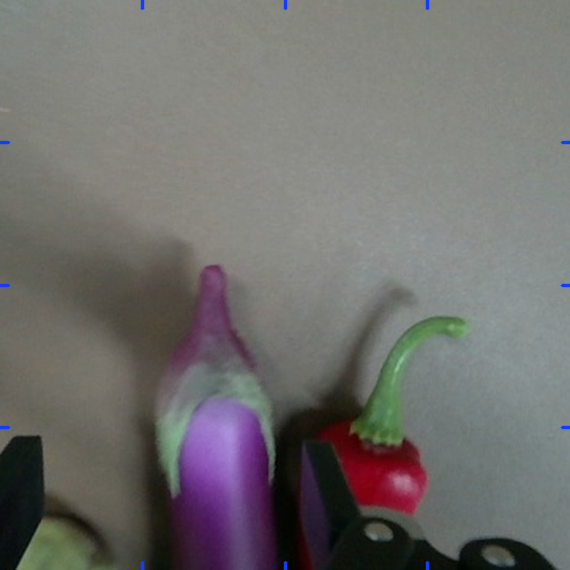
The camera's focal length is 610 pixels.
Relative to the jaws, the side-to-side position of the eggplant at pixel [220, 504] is 1.3 cm to the right.
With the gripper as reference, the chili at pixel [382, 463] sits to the right.
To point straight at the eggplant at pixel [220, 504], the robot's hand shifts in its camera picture down.
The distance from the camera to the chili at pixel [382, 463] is 19.8 cm.
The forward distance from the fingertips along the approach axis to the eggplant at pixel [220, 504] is 1.2 cm.
